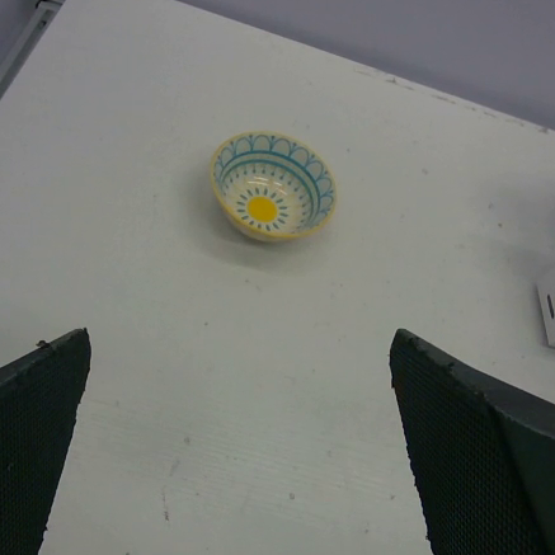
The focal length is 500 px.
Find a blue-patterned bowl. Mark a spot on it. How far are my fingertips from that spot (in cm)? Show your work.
Where the fingertips would meet: at (234, 364), depth ~ 14.8 cm
Blue-patterned bowl: at (274, 188), depth ~ 51.1 cm
Ahead = object depth - fingertip depth = 51.1 - 14.8 = 36.3 cm
Right of the fingertips ~ 2.1 cm
Down from the fingertips ~ -12.1 cm
Distance = sqrt(ahead**2 + right**2 + down**2) = sqrt(36.3**2 + 2.1**2 + (-12.1)**2) = 38.3 cm
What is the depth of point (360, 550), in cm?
37.8
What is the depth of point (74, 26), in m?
0.568
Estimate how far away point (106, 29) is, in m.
0.576
